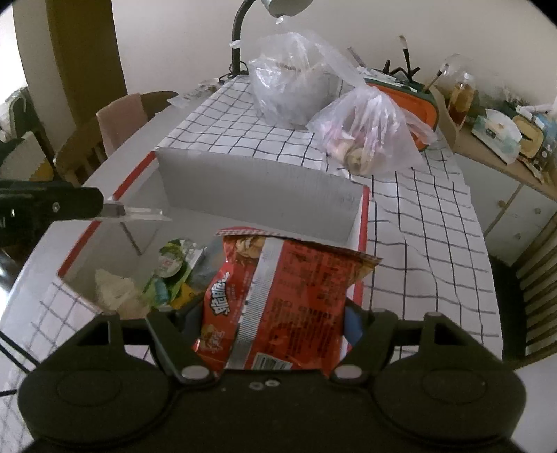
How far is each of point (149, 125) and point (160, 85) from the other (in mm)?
522

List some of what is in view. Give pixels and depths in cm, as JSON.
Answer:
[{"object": "box", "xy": [258, 192], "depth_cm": 32.2}, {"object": "red snack bag", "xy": [279, 303], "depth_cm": 11.9}]

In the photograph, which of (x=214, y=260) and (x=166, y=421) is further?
(x=214, y=260)

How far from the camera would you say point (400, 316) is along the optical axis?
287mm

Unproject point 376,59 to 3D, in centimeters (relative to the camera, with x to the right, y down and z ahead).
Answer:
(33.6, -58.4, 65.5)

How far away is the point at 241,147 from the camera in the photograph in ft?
1.594

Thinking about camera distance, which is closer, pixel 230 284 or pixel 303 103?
pixel 230 284

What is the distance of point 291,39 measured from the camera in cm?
44.8

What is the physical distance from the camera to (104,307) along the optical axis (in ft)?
0.639

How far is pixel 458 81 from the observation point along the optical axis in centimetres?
49.8

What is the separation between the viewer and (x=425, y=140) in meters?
0.406

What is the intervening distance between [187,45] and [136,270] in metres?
0.896

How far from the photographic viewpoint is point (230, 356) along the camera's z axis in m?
0.108

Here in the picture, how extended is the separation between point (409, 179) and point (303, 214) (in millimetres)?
275

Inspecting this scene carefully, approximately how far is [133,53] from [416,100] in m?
1.101

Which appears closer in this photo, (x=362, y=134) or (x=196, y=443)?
(x=196, y=443)

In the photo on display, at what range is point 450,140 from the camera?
0.524 metres

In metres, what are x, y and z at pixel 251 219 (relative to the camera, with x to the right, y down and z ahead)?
(-0.032, -0.026, 0.363)
